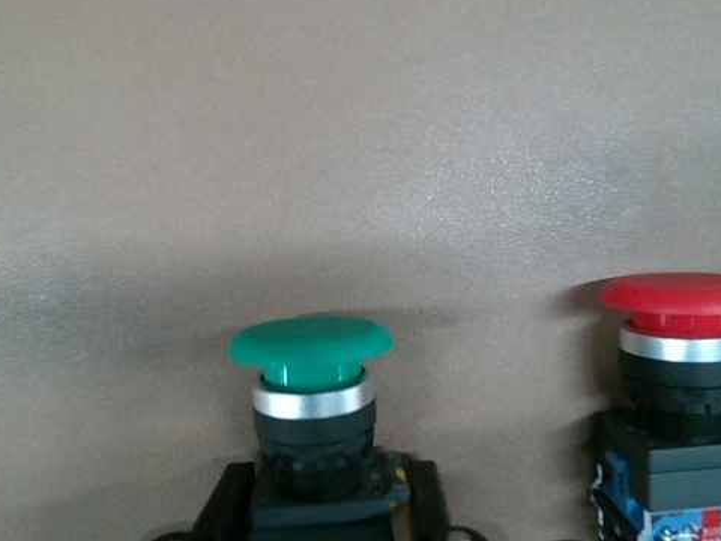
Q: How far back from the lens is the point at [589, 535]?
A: It's roughly 16.1 centimeters from the lens.
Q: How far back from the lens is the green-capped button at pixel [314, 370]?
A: It's roughly 13.1 centimeters from the lens.
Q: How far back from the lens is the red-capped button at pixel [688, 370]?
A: It's roughly 13.3 centimeters from the lens.
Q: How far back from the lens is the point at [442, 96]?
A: It's roughly 15.6 centimeters from the lens.
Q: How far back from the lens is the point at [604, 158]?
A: It's roughly 15.8 centimeters from the lens.
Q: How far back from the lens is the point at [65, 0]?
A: It's roughly 15.3 centimeters from the lens.
